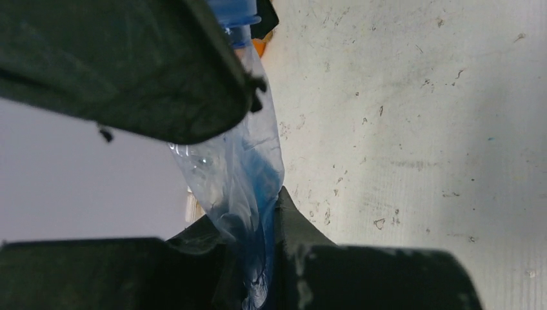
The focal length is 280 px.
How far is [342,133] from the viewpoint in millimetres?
353

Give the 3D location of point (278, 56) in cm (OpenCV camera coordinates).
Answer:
(1.2, -18.7, 51.1)

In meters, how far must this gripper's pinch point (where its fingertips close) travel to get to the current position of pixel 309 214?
0.256

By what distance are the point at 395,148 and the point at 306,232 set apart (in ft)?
0.777

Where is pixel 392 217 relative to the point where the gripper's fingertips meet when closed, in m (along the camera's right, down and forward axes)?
(0.128, 0.043, 0.133)

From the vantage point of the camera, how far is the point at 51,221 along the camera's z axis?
23.59 inches

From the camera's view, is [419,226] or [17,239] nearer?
[419,226]

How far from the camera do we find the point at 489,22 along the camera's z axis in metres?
0.225

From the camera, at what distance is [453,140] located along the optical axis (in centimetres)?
24.0

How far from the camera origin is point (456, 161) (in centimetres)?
23.6

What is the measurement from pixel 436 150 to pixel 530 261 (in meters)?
0.104

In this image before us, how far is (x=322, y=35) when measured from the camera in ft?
1.344

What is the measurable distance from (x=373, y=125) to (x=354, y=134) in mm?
28

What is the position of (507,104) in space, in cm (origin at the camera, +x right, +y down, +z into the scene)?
(17.9, -4.1, 21.0)

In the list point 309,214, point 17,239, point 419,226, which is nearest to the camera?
point 419,226

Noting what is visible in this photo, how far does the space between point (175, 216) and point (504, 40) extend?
72.0 centimetres

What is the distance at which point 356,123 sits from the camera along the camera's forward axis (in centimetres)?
33.6

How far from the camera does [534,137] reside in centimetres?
19.5

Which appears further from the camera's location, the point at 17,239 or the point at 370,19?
the point at 17,239

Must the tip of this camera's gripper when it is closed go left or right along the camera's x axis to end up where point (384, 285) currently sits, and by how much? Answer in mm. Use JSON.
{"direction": "right", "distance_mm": 17}

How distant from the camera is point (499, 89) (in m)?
0.215

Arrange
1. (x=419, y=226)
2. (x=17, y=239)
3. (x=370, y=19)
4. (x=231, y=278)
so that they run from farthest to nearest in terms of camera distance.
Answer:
(x=17, y=239)
(x=370, y=19)
(x=419, y=226)
(x=231, y=278)

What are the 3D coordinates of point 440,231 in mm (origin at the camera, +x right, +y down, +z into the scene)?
(147, 64, 241)

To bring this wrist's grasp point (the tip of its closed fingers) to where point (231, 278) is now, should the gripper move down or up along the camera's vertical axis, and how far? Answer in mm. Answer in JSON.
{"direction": "down", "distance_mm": 18}

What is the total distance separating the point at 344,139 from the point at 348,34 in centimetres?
13.9

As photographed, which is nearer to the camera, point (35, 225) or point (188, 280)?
point (188, 280)

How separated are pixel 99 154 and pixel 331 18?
1.890 ft
